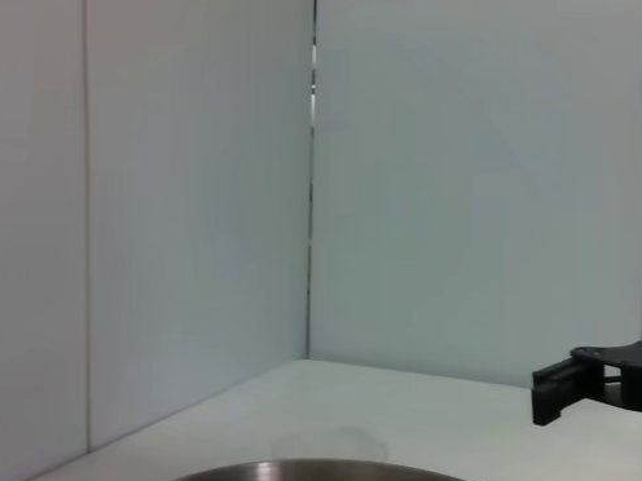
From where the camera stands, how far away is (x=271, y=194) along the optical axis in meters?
0.93

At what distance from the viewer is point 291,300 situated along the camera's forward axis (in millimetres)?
993

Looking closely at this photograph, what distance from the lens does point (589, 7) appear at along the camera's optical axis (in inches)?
33.64

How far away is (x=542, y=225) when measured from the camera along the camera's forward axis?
89.3cm

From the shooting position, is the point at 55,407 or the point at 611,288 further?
the point at 611,288

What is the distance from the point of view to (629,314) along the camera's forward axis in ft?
2.82

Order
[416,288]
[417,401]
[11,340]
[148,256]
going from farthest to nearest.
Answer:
[416,288]
[417,401]
[148,256]
[11,340]

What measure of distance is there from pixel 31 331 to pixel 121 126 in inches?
7.67

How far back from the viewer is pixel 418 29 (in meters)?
0.94

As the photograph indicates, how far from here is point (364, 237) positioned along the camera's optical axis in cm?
99.3

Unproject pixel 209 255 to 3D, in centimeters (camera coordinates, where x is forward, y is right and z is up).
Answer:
(81.7, -11.6, -1.5)

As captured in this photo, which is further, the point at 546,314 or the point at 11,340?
the point at 546,314

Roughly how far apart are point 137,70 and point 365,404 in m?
0.41

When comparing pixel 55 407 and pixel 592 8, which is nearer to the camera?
pixel 55 407

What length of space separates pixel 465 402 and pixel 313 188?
341 millimetres

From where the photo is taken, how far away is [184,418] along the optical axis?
76.2 cm

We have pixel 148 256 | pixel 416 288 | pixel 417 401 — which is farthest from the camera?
pixel 416 288

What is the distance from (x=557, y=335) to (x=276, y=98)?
421mm

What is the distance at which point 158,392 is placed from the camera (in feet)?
2.46

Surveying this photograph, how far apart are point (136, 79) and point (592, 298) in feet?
1.75

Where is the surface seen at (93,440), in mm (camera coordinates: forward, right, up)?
(670, -194, -171)

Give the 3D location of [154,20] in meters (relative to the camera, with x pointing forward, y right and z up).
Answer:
(0.721, -0.151, 0.200)

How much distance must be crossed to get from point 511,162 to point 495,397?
0.27 metres
